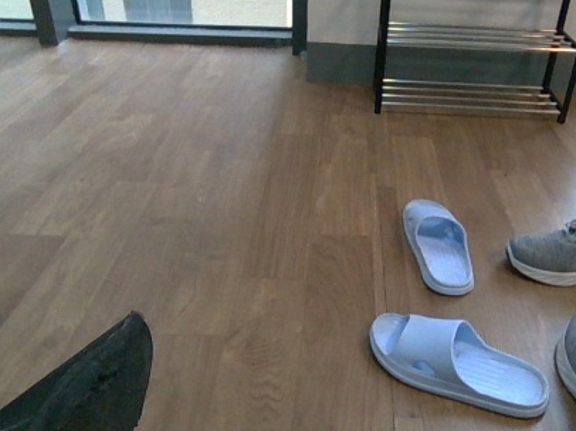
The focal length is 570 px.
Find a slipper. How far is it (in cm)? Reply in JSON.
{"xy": [434, 355], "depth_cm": 70.7}
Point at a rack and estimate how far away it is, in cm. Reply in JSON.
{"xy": [393, 92], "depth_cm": 159.6}
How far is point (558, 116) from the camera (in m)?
1.454
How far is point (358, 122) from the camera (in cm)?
142.0
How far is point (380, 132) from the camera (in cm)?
136.9
